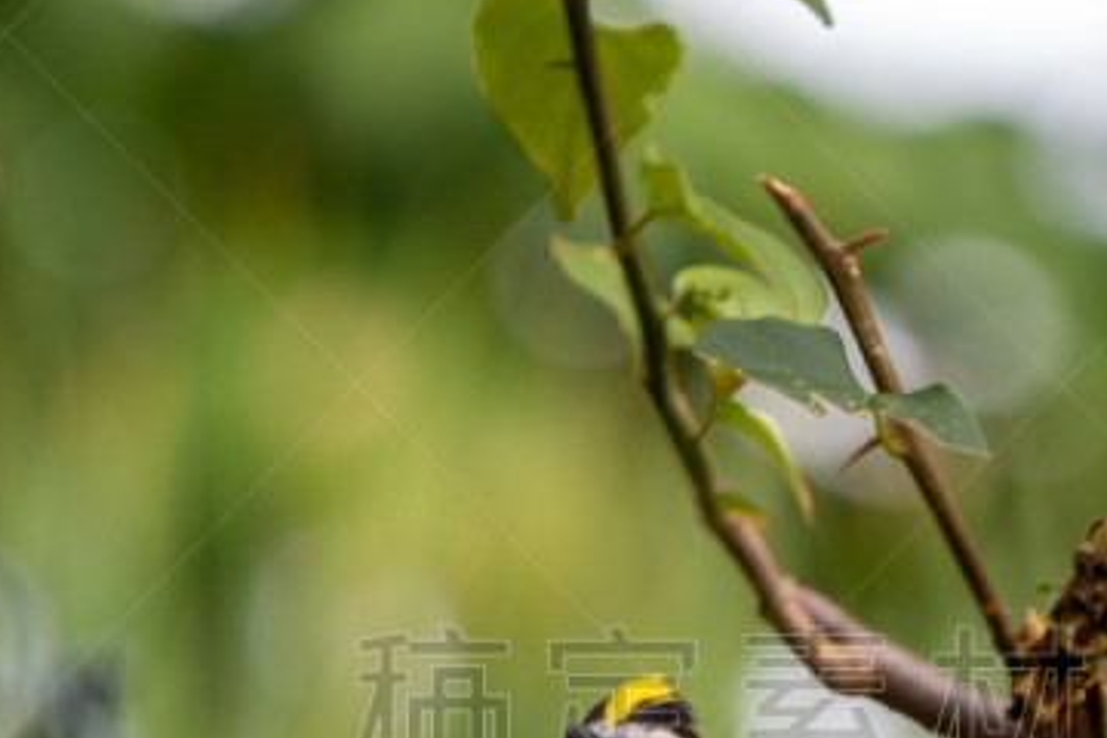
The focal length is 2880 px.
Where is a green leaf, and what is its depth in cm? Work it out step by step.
Location: (831, 376)
Opposite edges: (702, 330), (988, 444)
Span in pixels = sqrt((988 - 702)^2 + (444 - 330)^2) = 308 px
Real span: about 6.8 cm
Distance = focal length * real span / span in pixels = 2880 * 6.8 / 308 = 63.6 cm
